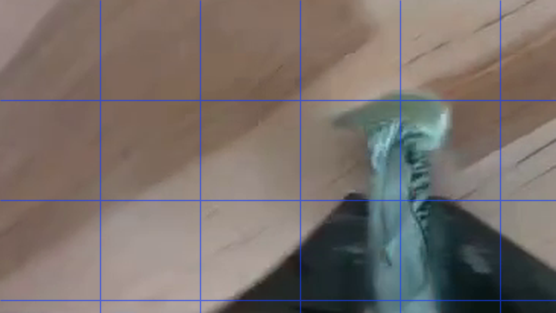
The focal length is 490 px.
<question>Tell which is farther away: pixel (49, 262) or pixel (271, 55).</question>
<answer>Pixel (49, 262).</answer>
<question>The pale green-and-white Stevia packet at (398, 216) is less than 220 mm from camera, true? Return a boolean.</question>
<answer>True</answer>
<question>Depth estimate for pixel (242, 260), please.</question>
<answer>111 mm.</answer>
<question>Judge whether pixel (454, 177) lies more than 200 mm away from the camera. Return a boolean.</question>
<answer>False</answer>
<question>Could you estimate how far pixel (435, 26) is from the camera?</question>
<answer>87 mm.</answer>
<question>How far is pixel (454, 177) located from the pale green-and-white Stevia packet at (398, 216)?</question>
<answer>15 mm.</answer>
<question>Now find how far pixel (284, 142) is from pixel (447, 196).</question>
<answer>35 mm.</answer>
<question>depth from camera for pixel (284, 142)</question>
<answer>100 mm.</answer>
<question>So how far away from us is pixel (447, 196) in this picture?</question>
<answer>99 mm.</answer>
